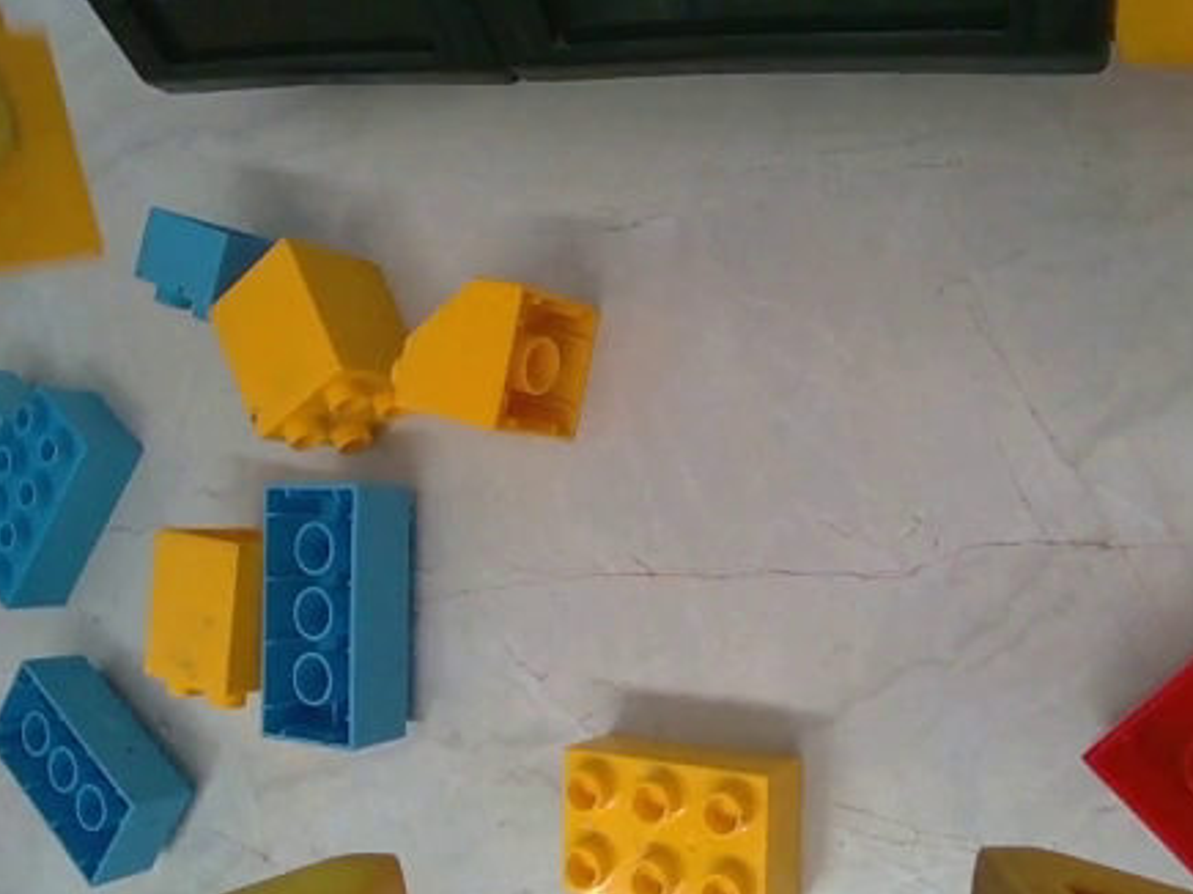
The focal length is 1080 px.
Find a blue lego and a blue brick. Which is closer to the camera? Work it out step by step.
Blue lego: pixel (56, 473), depth ≈ 31.8 cm
Blue brick: pixel (335, 673), depth ≈ 26.1 cm
Comparison: 26.1 < 31.8
Answer: blue brick
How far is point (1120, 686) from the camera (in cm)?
19.9
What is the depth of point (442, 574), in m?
0.273
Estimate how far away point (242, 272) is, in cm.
27.5
